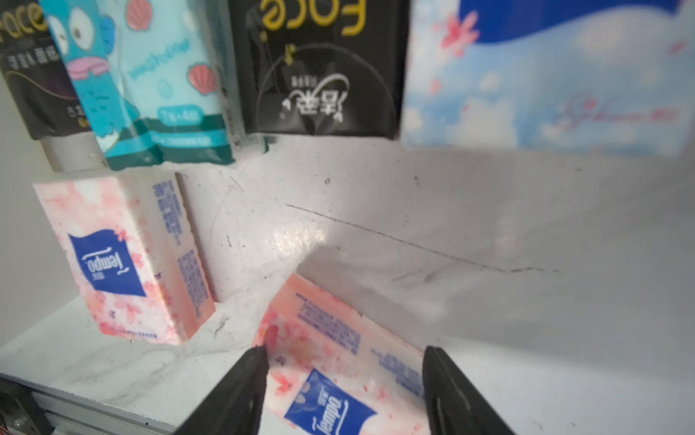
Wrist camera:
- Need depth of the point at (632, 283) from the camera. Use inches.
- In this image, the depth of the point at (632, 283) is roughly 3.2 inches.
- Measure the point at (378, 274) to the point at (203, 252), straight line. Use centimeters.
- The actual distance between the point at (378, 274) and the point at (203, 252) is close to 8.7 centimeters.
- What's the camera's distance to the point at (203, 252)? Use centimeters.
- The point at (203, 252) is at a depth of 12.9 centimeters.
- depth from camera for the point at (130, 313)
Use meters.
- From the lens, the point at (130, 313) is about 0.118 meters away.
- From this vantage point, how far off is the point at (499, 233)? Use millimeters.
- The distance between the lens and the point at (499, 233) is 87 millimeters.
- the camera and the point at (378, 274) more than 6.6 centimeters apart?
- Yes
